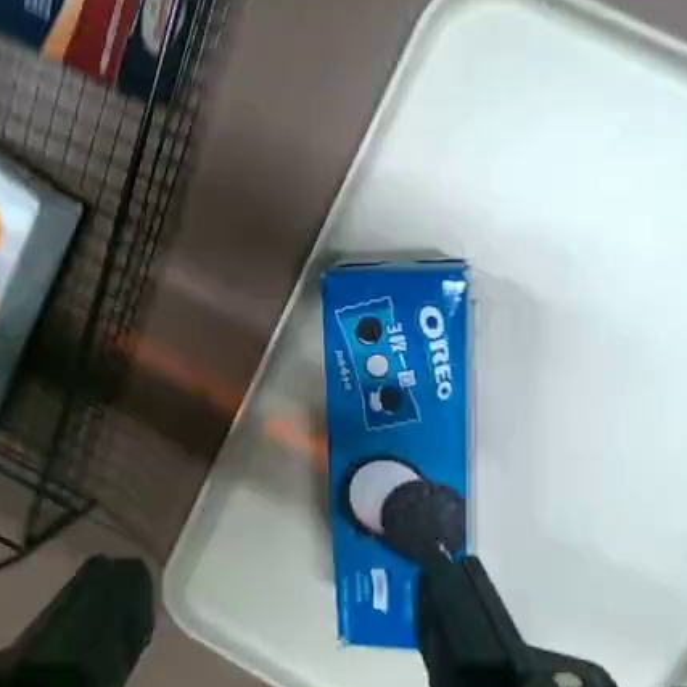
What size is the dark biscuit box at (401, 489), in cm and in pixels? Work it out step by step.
Real span ~ 17.4 cm
Edge pixels: (394, 262), (407, 645)
Span in the image = sqrt((407 - 394)**2 + (645 - 262)**2) = 383 px
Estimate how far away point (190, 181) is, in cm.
31.7
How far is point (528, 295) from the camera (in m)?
0.290
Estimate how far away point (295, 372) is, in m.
0.327
